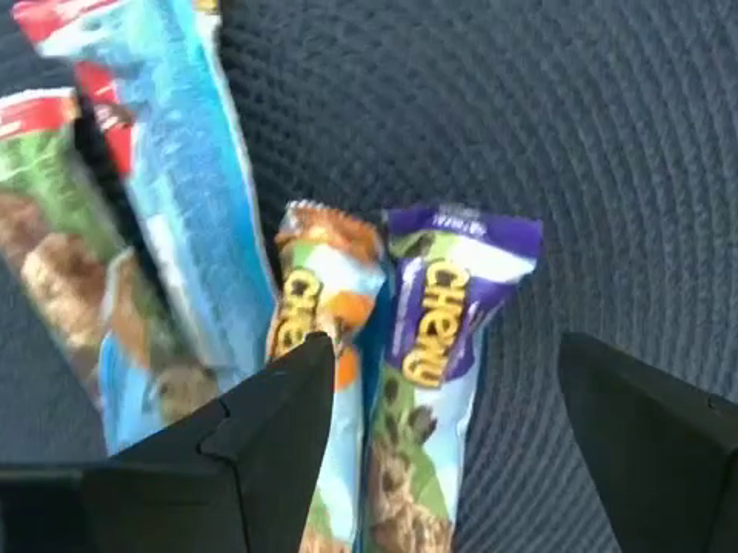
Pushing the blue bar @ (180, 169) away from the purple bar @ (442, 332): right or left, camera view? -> left
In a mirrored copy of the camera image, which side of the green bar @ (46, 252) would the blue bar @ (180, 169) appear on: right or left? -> left
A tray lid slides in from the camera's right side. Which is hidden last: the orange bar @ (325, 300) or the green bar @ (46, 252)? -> the green bar
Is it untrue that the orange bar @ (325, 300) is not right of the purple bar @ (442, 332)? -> no
